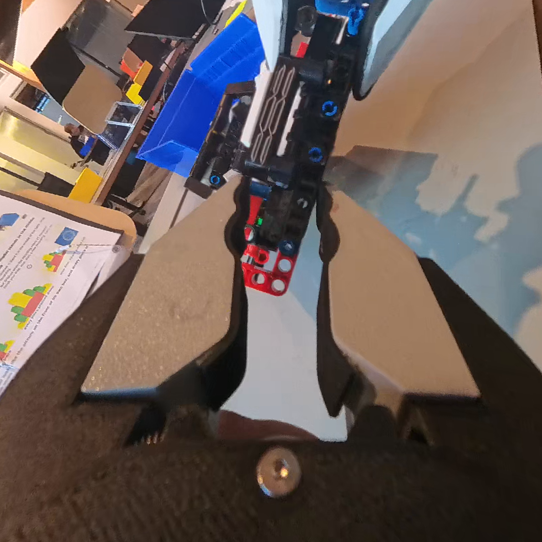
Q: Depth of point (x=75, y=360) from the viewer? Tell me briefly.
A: The camera is 0.073m from point (x=75, y=360).
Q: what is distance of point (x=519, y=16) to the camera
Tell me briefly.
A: Roughly 0.215m from the viewpoint.
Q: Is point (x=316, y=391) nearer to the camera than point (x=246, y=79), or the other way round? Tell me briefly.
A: Point (x=316, y=391), by the look of it.
